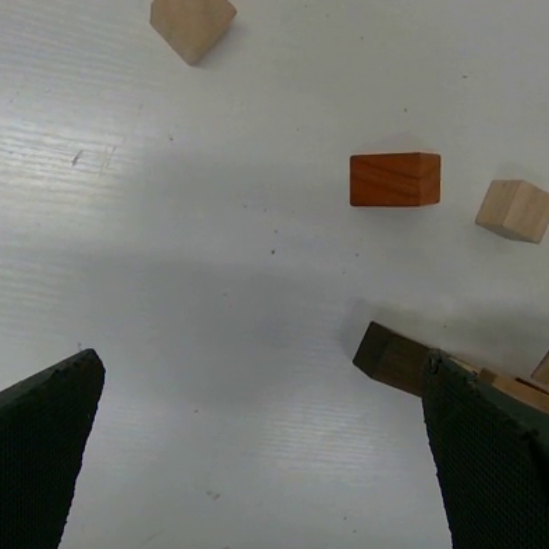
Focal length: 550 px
### For an observer opposite the camera and looking at it, does the cube @ (517, 209) appear to the right of the brown block @ (191, 13)?
no

### Trimming the picture strip by strip from its bottom, does the cube @ (517, 209) survive longer than the brown block @ (191, 13)?
no

### If only the right half of the picture were kept, would the brown block @ (191, 13) be cropped out?
yes

